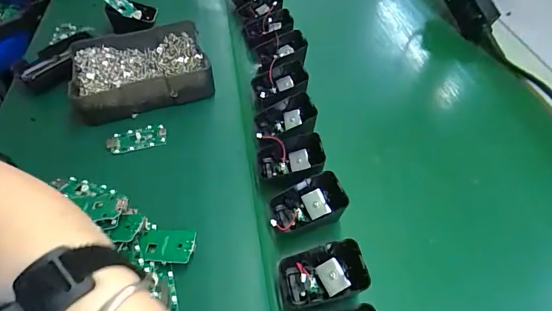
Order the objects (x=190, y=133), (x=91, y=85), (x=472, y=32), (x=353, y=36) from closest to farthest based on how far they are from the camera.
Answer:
(x=91, y=85), (x=190, y=133), (x=472, y=32), (x=353, y=36)

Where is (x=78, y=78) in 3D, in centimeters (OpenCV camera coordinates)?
(-23.5, -9.2, 42.1)

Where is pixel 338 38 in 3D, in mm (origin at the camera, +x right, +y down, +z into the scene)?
(335, -630, 1907)

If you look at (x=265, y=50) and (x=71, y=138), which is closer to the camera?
(x=71, y=138)

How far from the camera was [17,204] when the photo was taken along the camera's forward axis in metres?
0.239

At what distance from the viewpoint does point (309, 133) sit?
380 millimetres

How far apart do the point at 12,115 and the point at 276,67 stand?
0.326 metres

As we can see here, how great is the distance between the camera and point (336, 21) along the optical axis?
6.090 feet

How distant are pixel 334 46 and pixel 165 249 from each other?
1.840 m

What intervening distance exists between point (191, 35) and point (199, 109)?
0.360 feet

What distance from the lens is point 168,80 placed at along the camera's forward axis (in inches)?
16.22

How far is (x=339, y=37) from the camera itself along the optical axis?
1.895 m

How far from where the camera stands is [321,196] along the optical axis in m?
0.345

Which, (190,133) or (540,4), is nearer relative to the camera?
(190,133)

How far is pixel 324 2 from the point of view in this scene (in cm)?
179.9

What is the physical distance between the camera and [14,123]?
430mm

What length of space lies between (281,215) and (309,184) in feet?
0.133

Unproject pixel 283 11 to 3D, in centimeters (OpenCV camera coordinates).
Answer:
(1.2, -21.5, 53.1)

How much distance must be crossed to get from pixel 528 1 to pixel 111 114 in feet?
2.758

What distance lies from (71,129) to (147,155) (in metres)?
0.096

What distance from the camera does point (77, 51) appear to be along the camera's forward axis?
0.453 meters

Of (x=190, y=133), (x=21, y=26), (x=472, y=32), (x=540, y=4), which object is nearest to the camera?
(x=190, y=133)

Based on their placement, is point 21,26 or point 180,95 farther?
point 21,26
